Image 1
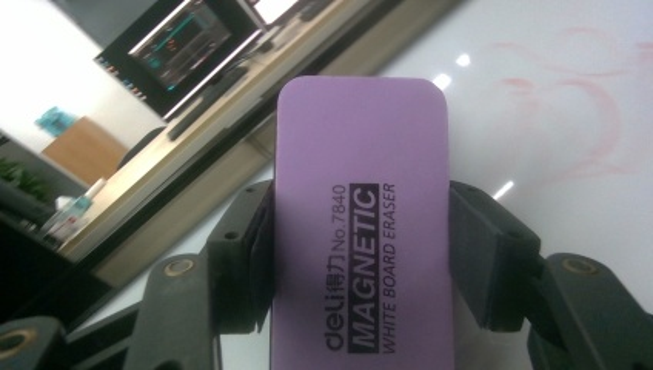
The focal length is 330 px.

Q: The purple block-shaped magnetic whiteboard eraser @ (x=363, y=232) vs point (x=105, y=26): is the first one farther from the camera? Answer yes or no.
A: No
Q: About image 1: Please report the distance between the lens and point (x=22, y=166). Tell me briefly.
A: I'd estimate 15.6 feet.
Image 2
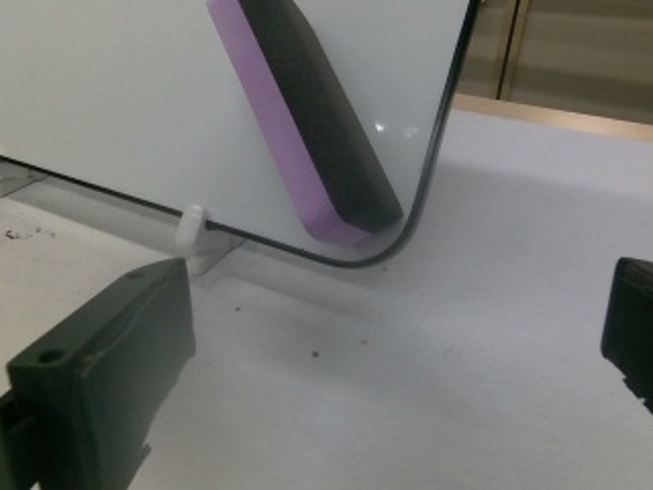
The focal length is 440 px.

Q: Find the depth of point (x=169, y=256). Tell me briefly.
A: About 0.8 feet.
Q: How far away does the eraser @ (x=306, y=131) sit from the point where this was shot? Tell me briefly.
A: Roughly 0.5 feet from the viewpoint.
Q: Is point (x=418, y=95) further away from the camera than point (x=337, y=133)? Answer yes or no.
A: Yes
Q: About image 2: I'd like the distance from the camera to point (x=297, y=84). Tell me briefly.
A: Point (x=297, y=84) sits about 0.5 feet away.
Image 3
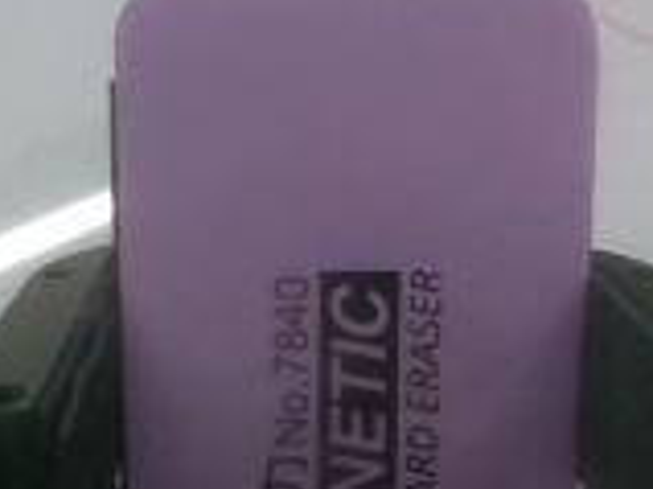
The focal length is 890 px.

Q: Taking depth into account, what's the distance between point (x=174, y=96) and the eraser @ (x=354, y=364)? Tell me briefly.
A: It comes to 0.1 feet.
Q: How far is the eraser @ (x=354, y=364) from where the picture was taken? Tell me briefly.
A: Looks like 0.3 feet.
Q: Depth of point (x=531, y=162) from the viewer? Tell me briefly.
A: Looks like 0.3 feet.
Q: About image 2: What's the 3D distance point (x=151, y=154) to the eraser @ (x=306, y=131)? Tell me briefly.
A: 0.4 feet or so.
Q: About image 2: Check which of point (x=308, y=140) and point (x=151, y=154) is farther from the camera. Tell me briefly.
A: Point (x=151, y=154), I'd say.
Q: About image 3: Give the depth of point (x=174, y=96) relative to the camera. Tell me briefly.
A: Roughly 0.3 feet.
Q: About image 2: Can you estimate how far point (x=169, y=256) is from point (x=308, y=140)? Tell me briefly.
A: Around 0.4 feet.
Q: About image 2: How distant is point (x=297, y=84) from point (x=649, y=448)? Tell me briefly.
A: roughly 0.6 feet
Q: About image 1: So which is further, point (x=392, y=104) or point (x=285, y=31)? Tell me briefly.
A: That would be point (x=285, y=31).
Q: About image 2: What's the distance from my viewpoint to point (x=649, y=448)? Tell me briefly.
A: 0.5 feet.
